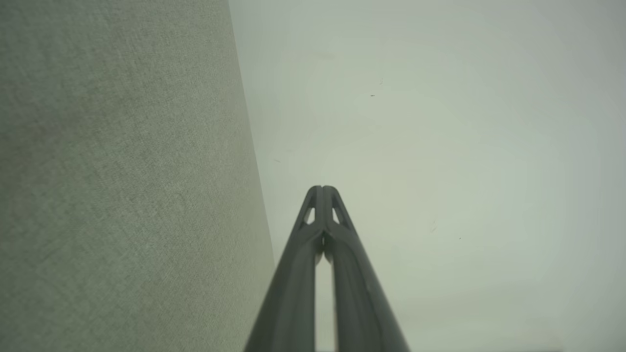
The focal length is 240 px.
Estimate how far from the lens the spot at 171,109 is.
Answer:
approx. 19.2 cm
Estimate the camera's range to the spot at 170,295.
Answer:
approx. 19.5 cm
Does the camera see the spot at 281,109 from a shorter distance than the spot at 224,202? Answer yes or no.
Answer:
no
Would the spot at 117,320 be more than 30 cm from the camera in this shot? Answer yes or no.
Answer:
no
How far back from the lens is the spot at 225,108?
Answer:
approx. 30.1 cm
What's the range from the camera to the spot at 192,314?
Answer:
approx. 22.8 cm
